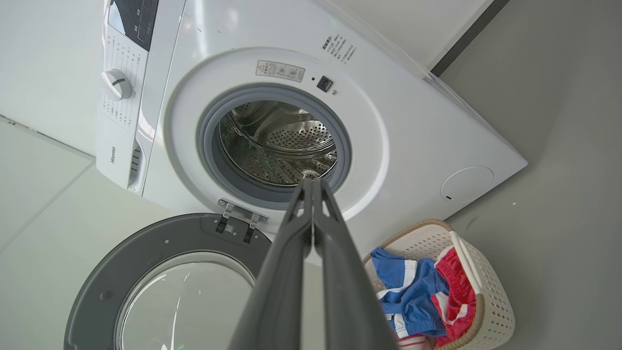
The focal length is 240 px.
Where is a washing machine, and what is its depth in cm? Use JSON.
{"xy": [264, 96], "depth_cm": 44.7}
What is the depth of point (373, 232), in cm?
66.2
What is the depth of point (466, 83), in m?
0.80
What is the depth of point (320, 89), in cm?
43.3
